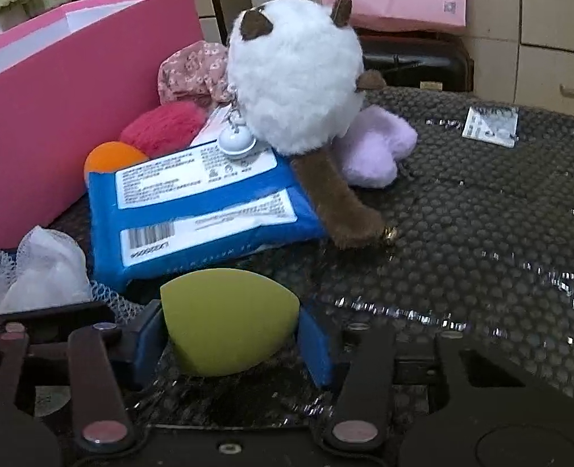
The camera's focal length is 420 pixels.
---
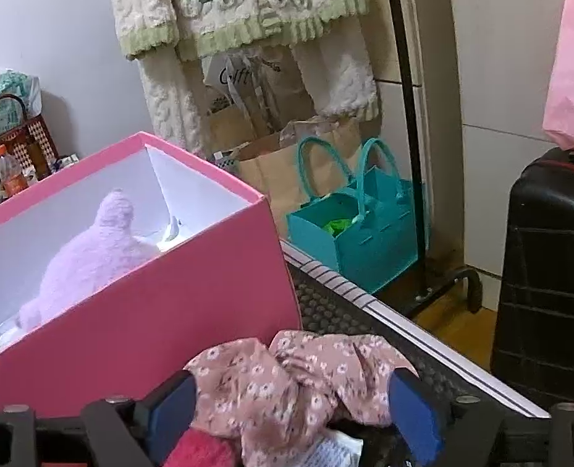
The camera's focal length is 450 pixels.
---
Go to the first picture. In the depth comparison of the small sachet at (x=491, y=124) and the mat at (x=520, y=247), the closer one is the mat.
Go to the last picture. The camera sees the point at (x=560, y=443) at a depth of six centimetres.
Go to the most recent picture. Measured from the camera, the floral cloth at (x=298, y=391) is twenty centimetres away.
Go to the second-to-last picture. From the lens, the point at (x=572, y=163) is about twenty-four centimetres away.
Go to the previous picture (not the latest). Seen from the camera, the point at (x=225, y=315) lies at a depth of thirteen centimetres.
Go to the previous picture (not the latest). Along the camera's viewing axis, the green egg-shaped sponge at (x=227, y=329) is thirteen centimetres out.
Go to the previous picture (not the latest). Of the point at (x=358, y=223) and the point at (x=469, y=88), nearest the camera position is the point at (x=358, y=223).
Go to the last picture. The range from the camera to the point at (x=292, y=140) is one hundred eighteen centimetres.
